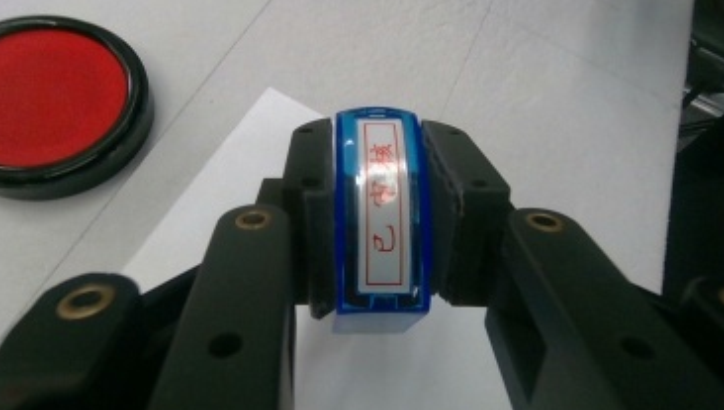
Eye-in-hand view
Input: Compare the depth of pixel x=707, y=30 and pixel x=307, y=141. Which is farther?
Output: pixel x=707, y=30
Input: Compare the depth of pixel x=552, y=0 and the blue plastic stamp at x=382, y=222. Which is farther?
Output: pixel x=552, y=0
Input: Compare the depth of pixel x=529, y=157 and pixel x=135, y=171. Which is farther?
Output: pixel x=529, y=157
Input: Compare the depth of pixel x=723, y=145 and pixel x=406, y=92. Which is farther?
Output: pixel x=723, y=145
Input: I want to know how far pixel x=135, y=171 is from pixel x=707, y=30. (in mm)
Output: 799 mm
